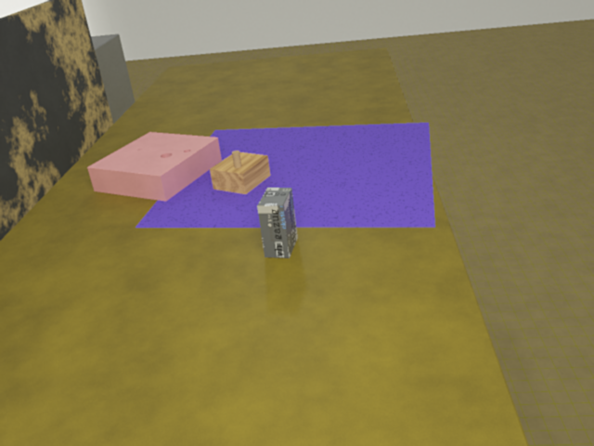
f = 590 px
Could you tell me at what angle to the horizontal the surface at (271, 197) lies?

~0°

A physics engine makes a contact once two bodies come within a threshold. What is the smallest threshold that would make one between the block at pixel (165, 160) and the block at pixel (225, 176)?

~5 cm

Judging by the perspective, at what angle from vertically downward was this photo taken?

~62°

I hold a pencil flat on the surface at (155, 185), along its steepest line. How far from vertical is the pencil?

~0°

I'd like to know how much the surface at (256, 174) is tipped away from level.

~90°

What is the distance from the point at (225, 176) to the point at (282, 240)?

~22 cm

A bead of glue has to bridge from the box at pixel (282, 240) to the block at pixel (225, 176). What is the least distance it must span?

~14 cm

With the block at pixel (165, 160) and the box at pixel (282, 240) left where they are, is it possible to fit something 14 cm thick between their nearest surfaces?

yes

